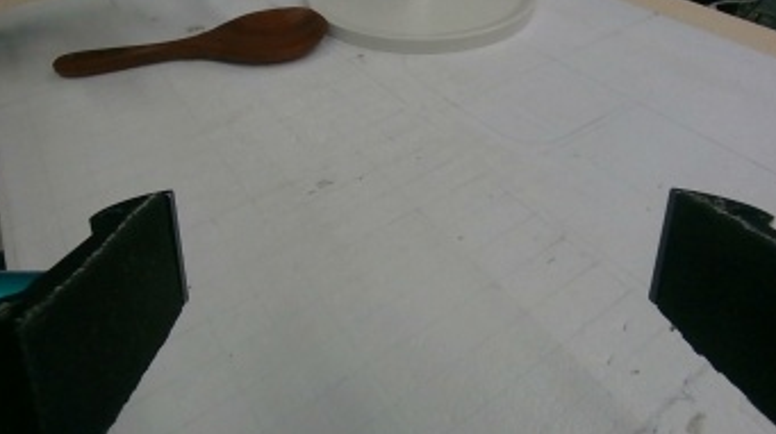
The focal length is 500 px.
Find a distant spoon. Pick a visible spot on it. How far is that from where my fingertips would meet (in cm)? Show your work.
Where the fingertips would meet: pixel (402, 216), depth ~ 11.2 cm
Distant spoon: pixel (212, 42), depth ~ 39.3 cm
Forward = object depth - fingertip depth = 39.3 - 11.2 = 28.1 cm
Right of the fingertips ~ -12.9 cm
Down from the fingertips ~ -12.3 cm
Total distance = sqrt(forward**2 + right**2 + down**2) = sqrt(28.1**2 + (-12.9)**2 + (-12.3)**2) = 33.3 cm
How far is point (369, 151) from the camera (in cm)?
30.3
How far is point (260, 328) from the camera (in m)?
0.218
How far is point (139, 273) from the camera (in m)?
0.077
